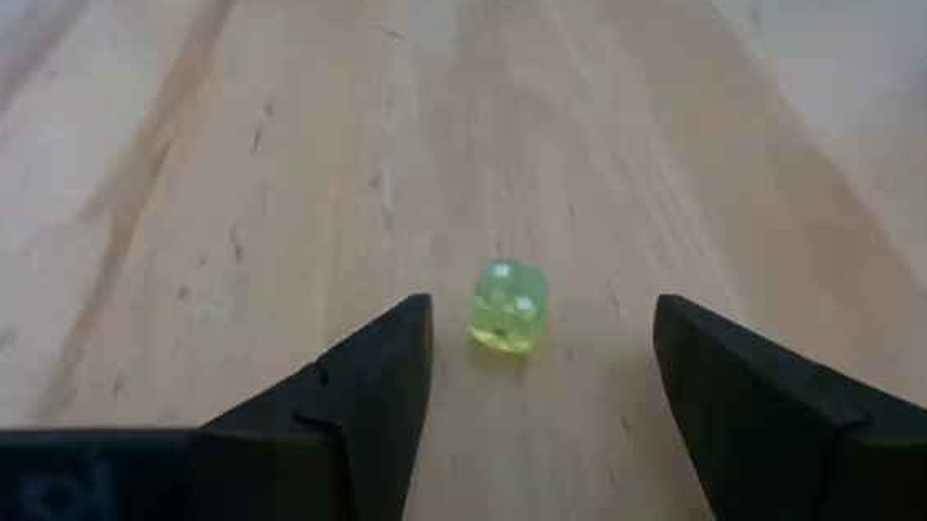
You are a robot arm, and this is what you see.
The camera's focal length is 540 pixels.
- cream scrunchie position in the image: No cream scrunchie visible.
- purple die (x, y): Purple die not visible.
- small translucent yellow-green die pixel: 509,306
